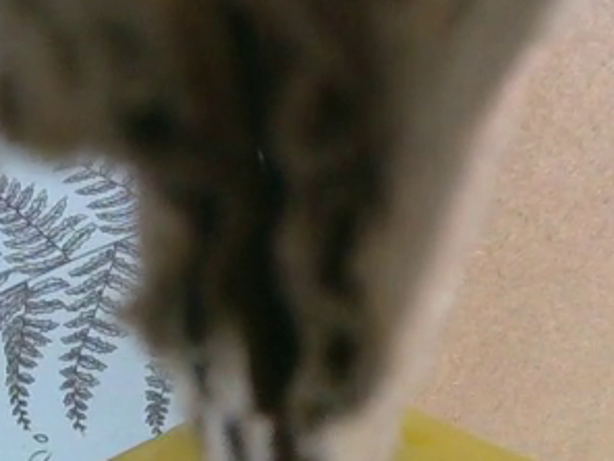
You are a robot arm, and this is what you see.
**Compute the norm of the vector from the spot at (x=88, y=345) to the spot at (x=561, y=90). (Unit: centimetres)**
~13.5 cm

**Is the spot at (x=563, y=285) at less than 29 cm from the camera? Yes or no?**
yes

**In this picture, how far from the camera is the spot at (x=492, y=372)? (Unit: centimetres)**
~12.7 cm

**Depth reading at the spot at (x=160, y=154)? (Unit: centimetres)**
~5.3 cm

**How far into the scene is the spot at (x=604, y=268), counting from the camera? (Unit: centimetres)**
~11.7 cm

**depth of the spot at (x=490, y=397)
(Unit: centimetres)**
~13.2 cm

